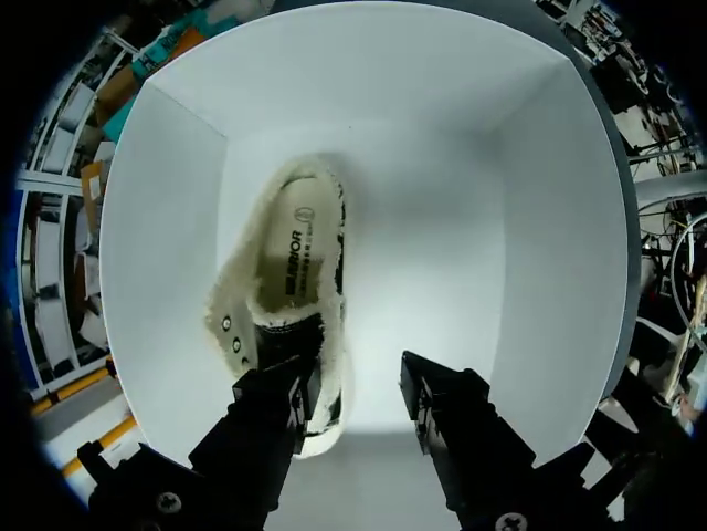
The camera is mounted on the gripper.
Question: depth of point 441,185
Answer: 19.4 centimeters, roughly.

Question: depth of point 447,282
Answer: 20.0 centimeters, roughly.

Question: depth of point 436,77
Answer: 11.6 centimeters, roughly.

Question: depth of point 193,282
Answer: 17.3 centimeters, roughly.

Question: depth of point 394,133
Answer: 19.0 centimeters, roughly.

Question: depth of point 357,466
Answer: 18.8 centimeters, roughly.

